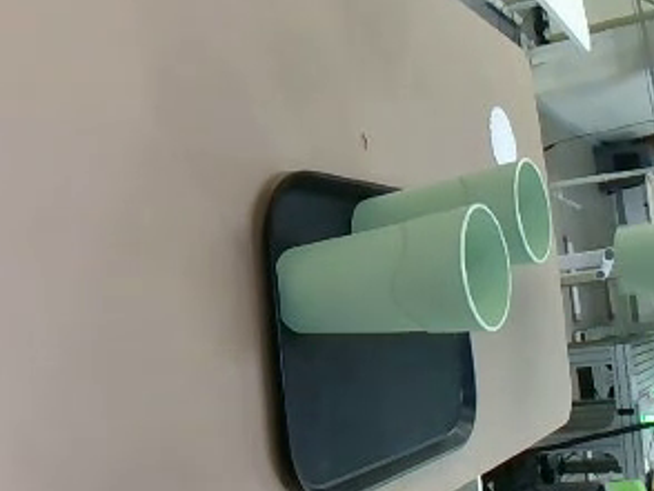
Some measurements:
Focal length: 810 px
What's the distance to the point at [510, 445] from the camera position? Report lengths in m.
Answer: 0.976 meters.
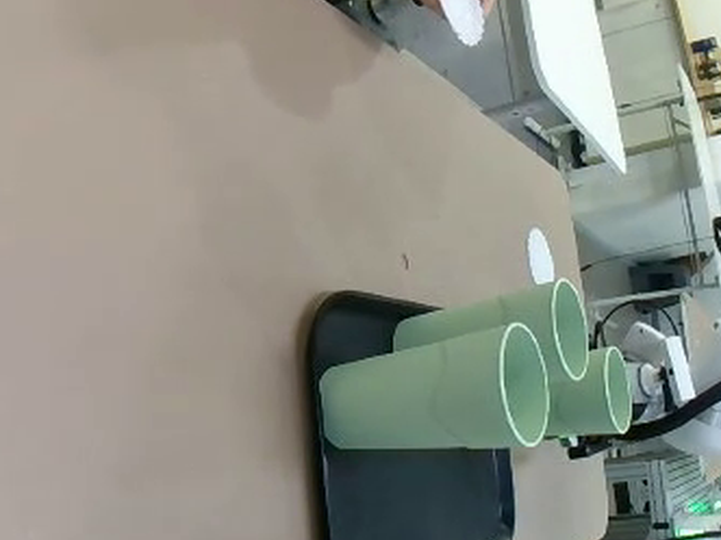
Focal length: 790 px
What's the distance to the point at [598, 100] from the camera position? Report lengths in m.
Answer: 1.679 meters.
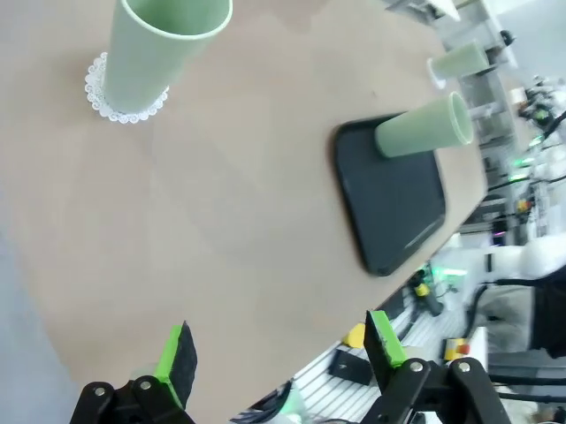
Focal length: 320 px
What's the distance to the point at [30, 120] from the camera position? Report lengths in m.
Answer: 0.235 meters.
